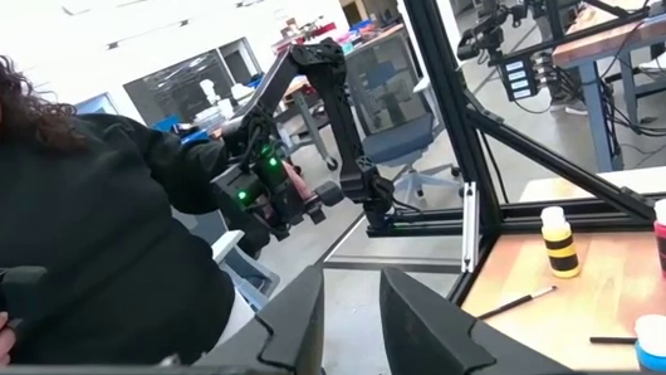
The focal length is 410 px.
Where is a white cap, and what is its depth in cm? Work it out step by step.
Pixel: (655, 326)
Edge pixels: (657, 315), (657, 355)
Span in pixels = 355 − 315 = 40 px
Physical span ≈ 3.3 cm
Depth = focal length × physical span / span in pixels = 410 × 3.3 / 40 = 33.8 cm
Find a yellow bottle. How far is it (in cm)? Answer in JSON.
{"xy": [558, 235], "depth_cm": 53.5}
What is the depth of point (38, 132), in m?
0.532
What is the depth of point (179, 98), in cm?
462.0
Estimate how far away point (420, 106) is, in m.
2.879
